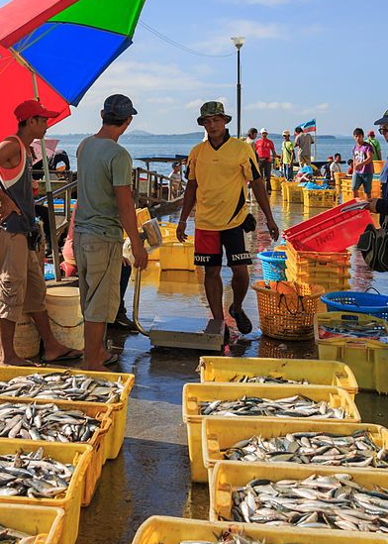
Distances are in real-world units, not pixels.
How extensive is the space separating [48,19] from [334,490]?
4295mm

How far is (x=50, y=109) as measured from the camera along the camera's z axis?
24.0 feet

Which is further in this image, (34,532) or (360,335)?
(360,335)

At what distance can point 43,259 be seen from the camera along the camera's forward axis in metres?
6.39

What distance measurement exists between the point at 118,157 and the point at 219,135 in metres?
1.61

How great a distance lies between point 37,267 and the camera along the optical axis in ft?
19.2

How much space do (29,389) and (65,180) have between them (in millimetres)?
15081

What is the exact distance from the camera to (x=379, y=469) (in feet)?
10.9

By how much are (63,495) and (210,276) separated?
4.18m

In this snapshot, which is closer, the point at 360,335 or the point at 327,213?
the point at 360,335

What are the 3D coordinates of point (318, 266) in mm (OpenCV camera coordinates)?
(1513, -65, 8057)

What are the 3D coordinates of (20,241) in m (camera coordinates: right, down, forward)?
(-1.49, -0.26, 5.57)

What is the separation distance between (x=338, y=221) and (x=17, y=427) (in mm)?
5793

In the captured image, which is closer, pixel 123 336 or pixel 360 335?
pixel 360 335

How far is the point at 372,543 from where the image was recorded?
2.60 metres

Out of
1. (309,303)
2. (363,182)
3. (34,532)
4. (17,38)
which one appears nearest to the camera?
(34,532)

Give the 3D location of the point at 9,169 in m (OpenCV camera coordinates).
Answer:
(-1.53, -0.84, 5.42)

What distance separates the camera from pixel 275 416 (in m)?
4.06

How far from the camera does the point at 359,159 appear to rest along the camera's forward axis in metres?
17.3

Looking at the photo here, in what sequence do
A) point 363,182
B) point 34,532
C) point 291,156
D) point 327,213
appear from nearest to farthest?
point 34,532 → point 327,213 → point 363,182 → point 291,156

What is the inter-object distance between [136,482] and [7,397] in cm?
101

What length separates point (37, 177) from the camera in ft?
69.5

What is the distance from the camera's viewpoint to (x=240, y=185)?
670 cm
